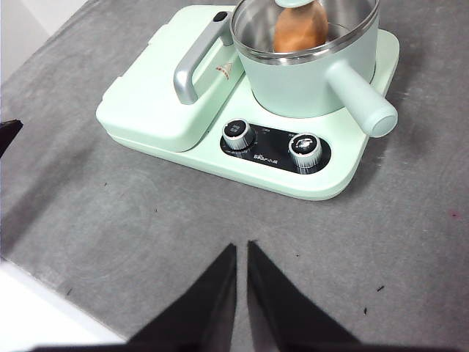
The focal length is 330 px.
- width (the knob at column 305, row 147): 0.032 metres
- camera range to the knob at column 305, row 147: 0.346 metres
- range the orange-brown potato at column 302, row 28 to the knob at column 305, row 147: 0.126 metres
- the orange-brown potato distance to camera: 0.353 metres
